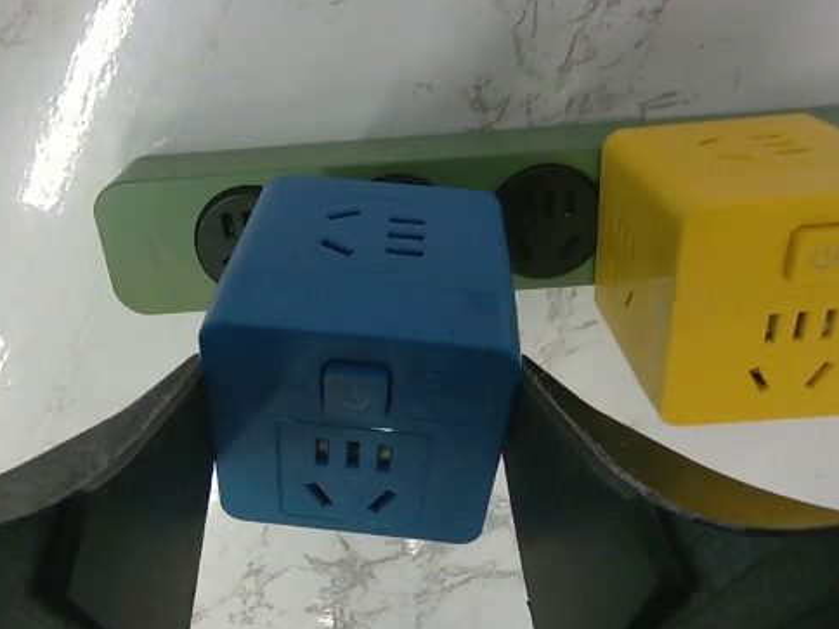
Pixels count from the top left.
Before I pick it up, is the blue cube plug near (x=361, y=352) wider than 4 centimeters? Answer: yes
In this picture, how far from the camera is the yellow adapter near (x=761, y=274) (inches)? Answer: 5.7 inches, roughly.
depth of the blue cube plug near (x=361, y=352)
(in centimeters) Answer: The depth is 12.4 centimeters.
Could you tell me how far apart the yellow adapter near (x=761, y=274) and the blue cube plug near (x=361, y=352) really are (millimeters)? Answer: About 90 millimeters.
